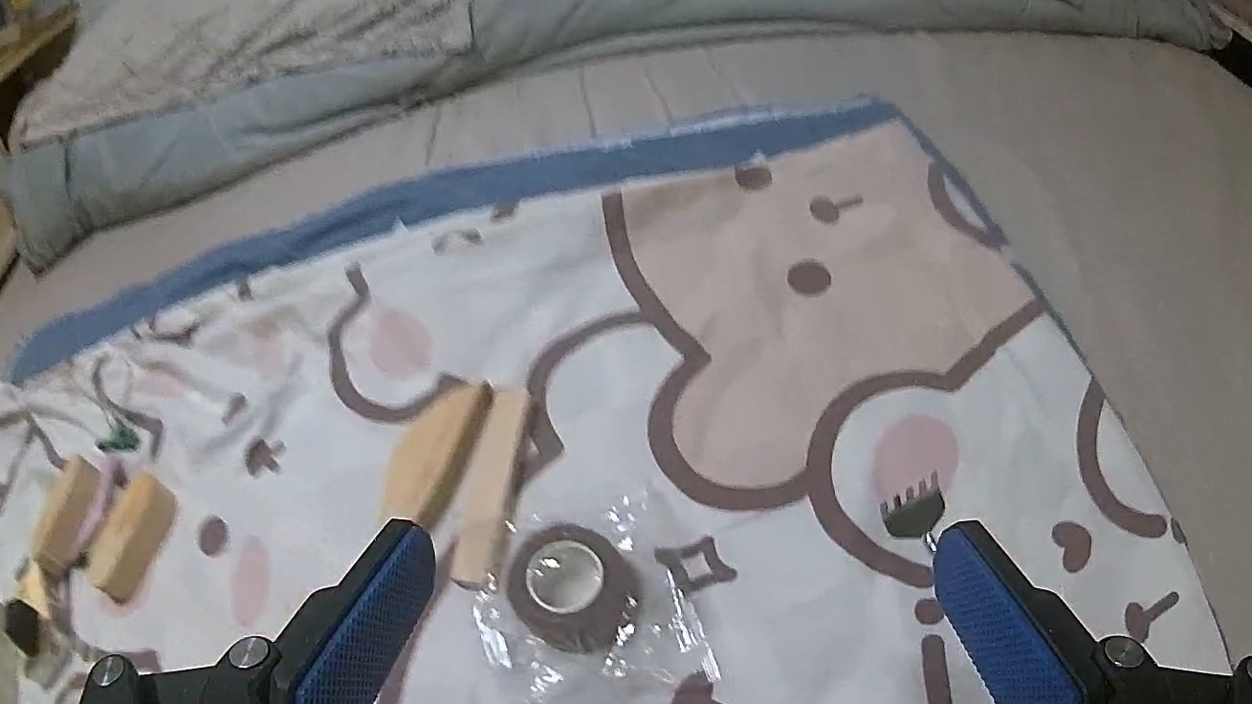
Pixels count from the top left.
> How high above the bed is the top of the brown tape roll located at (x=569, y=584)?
About 2.3 centimetres.
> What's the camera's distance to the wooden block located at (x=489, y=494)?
About 24.6 centimetres.
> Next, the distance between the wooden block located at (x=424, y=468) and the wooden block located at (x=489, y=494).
About 3.6 centimetres.
